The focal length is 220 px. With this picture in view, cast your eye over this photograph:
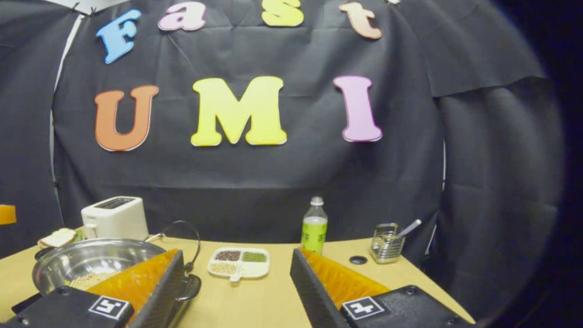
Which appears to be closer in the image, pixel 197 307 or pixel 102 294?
pixel 102 294

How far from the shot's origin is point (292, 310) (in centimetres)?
35.7

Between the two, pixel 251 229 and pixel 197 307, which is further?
pixel 251 229

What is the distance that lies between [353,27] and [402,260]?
108.4cm

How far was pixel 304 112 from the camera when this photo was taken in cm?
83.8

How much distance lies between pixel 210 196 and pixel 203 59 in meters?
0.645

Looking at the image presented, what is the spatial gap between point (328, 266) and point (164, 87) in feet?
2.957

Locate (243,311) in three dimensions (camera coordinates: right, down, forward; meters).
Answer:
(-0.072, 0.335, 0.341)

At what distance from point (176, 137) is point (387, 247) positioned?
0.831 metres

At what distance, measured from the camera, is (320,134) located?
2.747 ft

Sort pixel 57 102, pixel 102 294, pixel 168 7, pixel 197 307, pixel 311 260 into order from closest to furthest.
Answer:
1. pixel 102 294
2. pixel 311 260
3. pixel 197 307
4. pixel 57 102
5. pixel 168 7

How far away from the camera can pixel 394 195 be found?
2.825ft

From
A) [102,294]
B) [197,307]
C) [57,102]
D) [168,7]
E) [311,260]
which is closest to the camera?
[102,294]

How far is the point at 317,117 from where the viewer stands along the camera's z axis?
2.747ft

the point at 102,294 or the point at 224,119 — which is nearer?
the point at 102,294

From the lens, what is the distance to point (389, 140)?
85.7 cm

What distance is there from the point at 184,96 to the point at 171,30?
0.402 meters

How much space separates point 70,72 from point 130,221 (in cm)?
88.4

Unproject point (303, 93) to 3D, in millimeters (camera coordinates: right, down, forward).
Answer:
(58, -314, 837)

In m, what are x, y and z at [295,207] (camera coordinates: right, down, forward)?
(0.020, 0.185, 0.827)

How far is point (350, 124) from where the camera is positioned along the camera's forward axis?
84.4 cm

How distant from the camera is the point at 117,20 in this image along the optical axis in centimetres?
62.5

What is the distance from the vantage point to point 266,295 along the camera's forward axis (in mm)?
408
